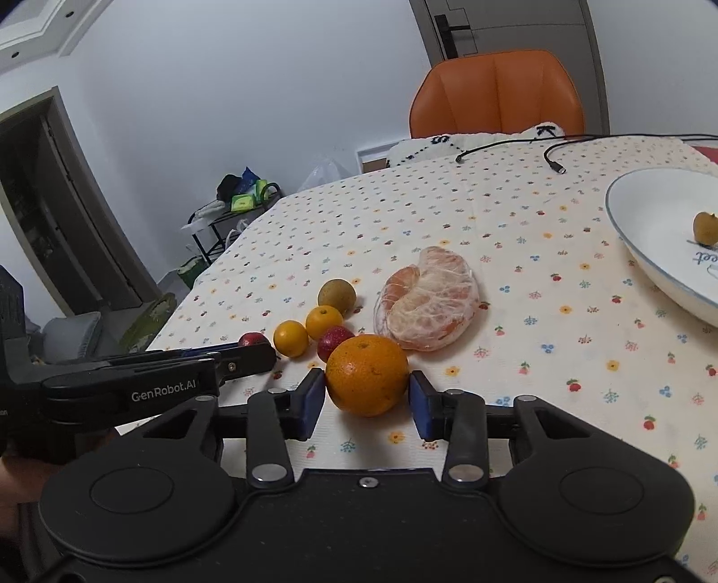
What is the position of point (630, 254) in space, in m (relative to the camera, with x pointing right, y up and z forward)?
(0.194, 0.031, 0.192)

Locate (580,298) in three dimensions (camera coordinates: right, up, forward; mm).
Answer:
(132, -2, 180)

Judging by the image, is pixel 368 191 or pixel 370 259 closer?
pixel 370 259

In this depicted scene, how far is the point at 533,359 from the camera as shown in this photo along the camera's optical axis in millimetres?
161

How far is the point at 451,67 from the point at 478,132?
23.5cm

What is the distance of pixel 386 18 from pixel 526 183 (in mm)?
1475

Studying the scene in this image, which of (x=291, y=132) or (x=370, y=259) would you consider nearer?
(x=370, y=259)

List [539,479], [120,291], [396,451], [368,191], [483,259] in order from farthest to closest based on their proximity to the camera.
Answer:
[120,291]
[368,191]
[483,259]
[396,451]
[539,479]

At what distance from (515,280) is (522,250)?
37mm

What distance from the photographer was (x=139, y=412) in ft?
0.360

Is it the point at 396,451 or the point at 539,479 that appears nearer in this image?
the point at 539,479

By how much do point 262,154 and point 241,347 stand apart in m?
1.864

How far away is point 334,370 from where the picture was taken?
138 millimetres

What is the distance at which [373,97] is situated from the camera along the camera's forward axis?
57.63 inches

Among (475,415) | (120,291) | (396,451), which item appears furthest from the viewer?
(120,291)

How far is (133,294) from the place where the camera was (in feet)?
7.797

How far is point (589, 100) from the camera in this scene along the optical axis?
120.4 centimetres

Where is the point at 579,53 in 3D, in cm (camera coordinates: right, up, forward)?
(102.6, 118.5, 106.0)

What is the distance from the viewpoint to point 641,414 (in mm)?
111

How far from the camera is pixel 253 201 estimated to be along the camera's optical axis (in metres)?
1.725

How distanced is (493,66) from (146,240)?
2.673m

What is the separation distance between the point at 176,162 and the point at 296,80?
101.6cm

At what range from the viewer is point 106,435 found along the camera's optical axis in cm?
12.2
